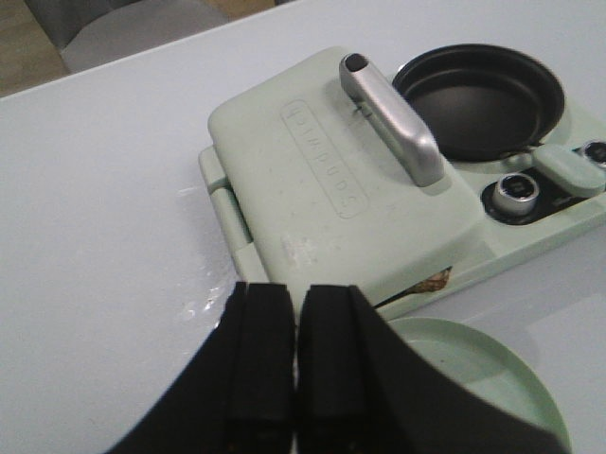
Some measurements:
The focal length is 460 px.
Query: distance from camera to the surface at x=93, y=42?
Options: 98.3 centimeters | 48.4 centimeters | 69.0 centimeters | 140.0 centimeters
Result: 140.0 centimeters
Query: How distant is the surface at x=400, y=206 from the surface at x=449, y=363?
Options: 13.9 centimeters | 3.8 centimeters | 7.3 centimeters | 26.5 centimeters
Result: 13.9 centimeters
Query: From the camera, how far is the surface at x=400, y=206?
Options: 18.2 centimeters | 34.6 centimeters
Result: 34.6 centimeters
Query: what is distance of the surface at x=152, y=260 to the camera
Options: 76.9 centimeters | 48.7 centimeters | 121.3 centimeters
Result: 48.7 centimeters
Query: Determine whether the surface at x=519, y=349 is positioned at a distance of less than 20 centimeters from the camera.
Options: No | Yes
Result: No
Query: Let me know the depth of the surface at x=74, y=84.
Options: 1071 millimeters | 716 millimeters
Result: 716 millimeters
